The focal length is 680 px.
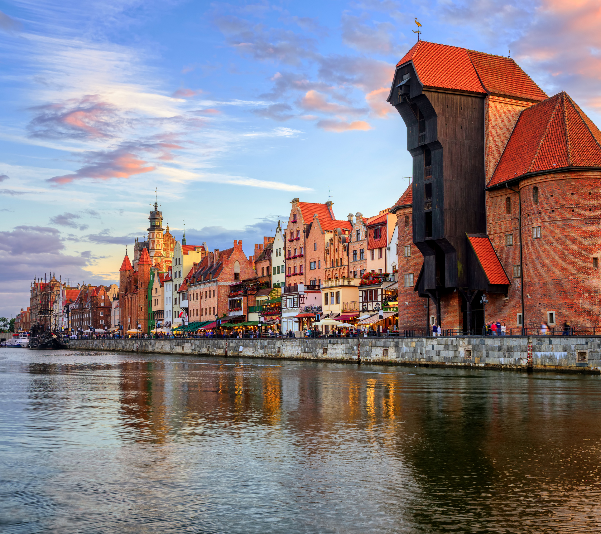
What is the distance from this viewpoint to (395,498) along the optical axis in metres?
12.4

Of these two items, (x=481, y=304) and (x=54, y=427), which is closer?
(x=54, y=427)

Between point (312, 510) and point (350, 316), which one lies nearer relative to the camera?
point (312, 510)

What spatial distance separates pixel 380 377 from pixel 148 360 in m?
41.4

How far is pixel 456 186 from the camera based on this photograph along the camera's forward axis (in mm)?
51625

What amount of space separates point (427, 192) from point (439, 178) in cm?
211

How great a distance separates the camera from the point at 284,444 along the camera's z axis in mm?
17703

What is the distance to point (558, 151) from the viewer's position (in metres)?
46.0

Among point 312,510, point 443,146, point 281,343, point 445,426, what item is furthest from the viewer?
point 281,343

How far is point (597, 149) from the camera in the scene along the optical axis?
4575 centimetres

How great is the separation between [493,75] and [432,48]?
220 inches

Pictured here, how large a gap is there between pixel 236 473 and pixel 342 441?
4.55 metres

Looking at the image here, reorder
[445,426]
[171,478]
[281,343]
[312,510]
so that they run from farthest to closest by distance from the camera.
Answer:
[281,343], [445,426], [171,478], [312,510]

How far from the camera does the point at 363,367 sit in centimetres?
5197

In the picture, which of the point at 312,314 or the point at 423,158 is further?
the point at 312,314

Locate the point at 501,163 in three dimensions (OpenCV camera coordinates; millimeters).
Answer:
(15362, -7956, 51719)

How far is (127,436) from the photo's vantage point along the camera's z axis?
62.3ft

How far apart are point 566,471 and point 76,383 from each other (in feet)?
102

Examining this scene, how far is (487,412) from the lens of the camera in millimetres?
23703

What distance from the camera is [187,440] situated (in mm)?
18438

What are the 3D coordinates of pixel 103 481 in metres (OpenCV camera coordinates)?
(-4.03, 4.38, 13.84)

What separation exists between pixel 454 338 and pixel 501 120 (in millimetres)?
18601

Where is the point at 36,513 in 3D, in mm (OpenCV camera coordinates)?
(-4541, 4229, 11617)
